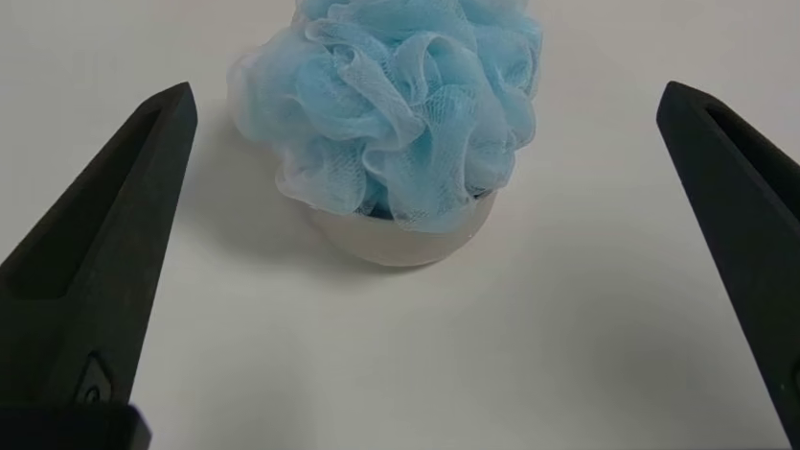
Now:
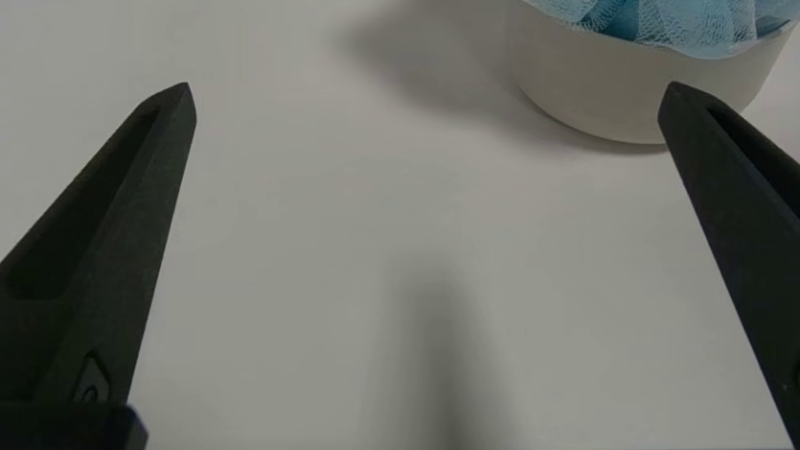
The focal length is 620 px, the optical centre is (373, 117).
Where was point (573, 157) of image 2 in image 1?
[369, 284]
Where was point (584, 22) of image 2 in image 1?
[357, 212]
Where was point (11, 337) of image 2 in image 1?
on the gripper
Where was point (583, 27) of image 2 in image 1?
[357, 214]
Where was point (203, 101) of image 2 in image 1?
hidden
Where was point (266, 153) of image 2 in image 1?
hidden
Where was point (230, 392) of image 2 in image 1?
out of view
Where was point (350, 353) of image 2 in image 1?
out of view
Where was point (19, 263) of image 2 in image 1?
on the gripper
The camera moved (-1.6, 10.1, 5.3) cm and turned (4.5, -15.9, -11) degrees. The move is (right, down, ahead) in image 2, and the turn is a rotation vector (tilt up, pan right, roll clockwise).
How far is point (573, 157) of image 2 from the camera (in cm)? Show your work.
Same point in image 1: (369, 284)
Lens distortion: small
Without the rotation = (369, 284) rotated by (-4.5, 15.9, 11) degrees = (507, 357)
Disparity in y = 357 - 157 = 200 px
Pixels from centre = 357 - 117 = 240 px
Depth = (focal length * move down - pixels from centre * move ahead) / disparity = (620 * 10.1 - 240 * 5.3) / 200 = (6262 - 1272) / 200 = 4990 / 200 = 24.9 cm
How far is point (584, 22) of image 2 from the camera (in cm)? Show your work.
Same point in image 1: (357, 212)
Lens distortion: small
Without the rotation = (357, 212) rotated by (-4.5, 15.9, 11) degrees = (509, 278)
Disparity in y = 278 - 22 = 256 px
Pixels from centre = 278 - 117 = 161 px
Depth = (focal length * move down - pixels from centre * move ahead) / disparity = (620 * 10.1 - 161 * 5.3) / 256 = (6262 - 853.3) / 256 = 5408.7 / 256 = 21.1 cm
